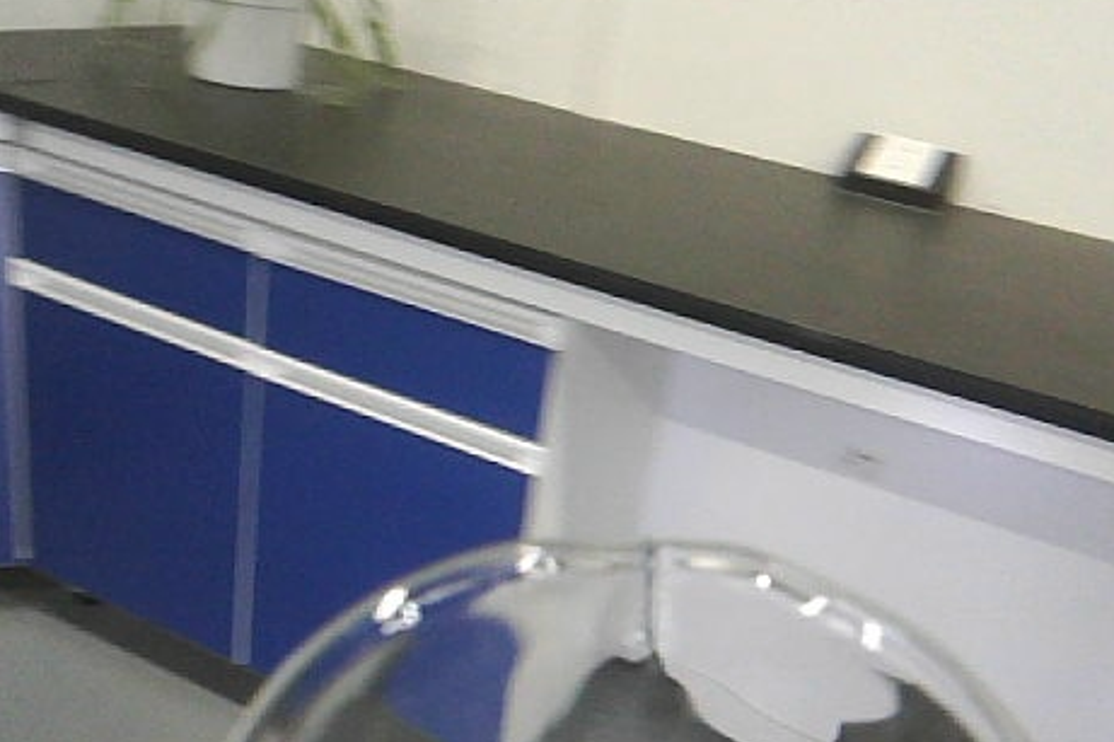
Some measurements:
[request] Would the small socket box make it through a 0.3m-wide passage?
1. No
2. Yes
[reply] 2.
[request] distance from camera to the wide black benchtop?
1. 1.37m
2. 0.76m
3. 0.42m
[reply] 1.
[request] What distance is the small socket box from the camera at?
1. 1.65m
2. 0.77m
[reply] 1.
